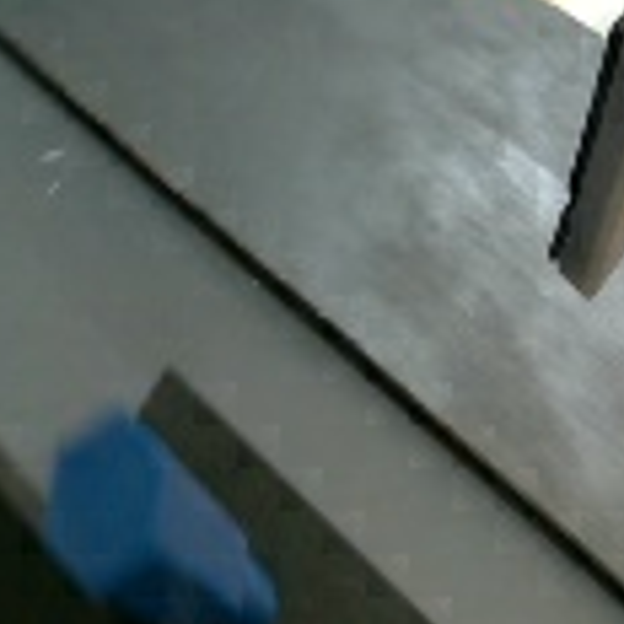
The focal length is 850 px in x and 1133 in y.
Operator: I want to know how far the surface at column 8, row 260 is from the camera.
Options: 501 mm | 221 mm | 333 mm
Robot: 333 mm
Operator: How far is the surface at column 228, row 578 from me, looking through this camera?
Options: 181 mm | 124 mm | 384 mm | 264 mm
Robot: 181 mm
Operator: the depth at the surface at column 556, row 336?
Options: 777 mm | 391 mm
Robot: 391 mm
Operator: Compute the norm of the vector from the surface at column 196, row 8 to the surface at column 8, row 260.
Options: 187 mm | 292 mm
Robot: 187 mm
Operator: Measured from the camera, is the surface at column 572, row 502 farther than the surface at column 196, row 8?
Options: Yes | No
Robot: No
